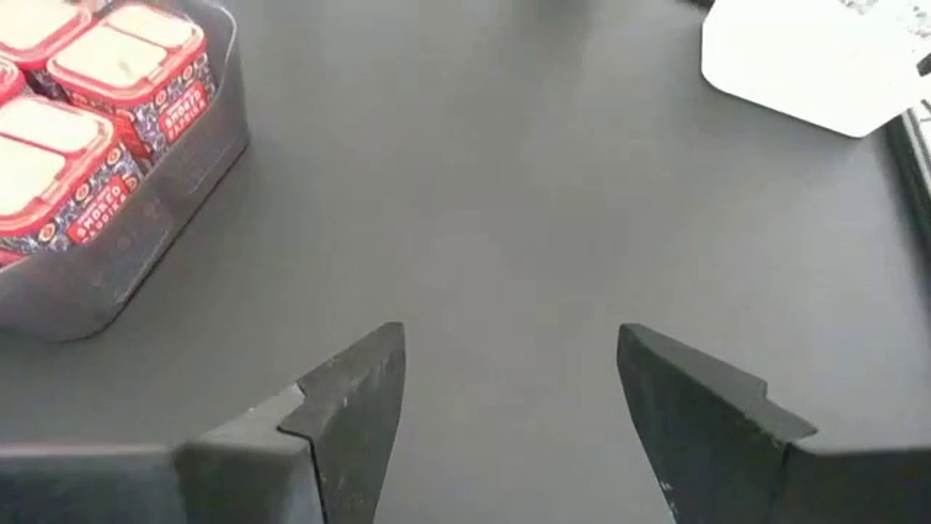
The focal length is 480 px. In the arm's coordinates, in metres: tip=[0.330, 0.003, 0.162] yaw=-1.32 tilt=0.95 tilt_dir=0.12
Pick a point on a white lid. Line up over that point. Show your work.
White lid: pixel (63, 130)
Where the gripper would land: (431, 472)
Gap right in the image ~ -0.179 m
Gap up in the image ~ 0.119 m
Image right, in the arm's axes = (cos(yaw), sin(yaw)) = (cos(-1.32), sin(-1.32)) = (0.248, -0.969)
Image up, in the arm's axes = (-sin(yaw), cos(yaw)) = (0.969, 0.248)
Move = gap right * image right + gap up * image up = -0.179 * (0.248, -0.969) + 0.119 * (0.969, 0.248) = (0.071, 0.203) m
Goal = tip + move = (0.330, 0.003) + (0.071, 0.203) = (0.401, 0.206) m
Length of the move = sqrt(0.071**2 + 0.203**2) = 0.215 m
Lined up before the move (within 0.02 m)? 0.215 >= 0.02, so no
